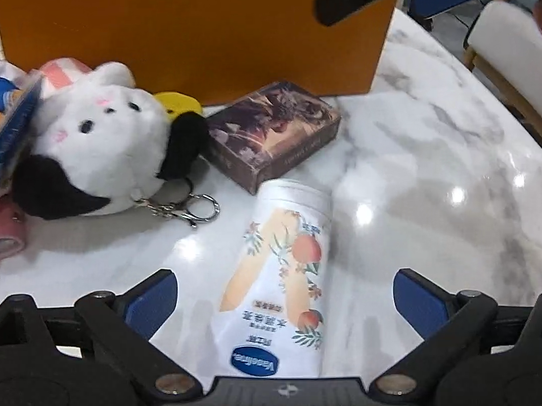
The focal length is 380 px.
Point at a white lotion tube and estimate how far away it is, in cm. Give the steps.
Position in the image: (280, 275)
Edges: (232, 276), (326, 283)
Span in pixels = √((326 − 232)² + (283 − 276)²) = 94 px
Real span ≈ 4.5 cm
Distance from the camera = focal length × real span / span in pixels = 380 × 4.5 / 94 = 18.2 cm
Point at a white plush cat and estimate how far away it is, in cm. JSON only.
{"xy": [104, 140], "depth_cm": 16.3}
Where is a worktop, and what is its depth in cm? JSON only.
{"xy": [462, 170], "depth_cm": 27.3}
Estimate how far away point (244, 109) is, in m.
0.248
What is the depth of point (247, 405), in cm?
5.4
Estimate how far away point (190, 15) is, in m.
0.223
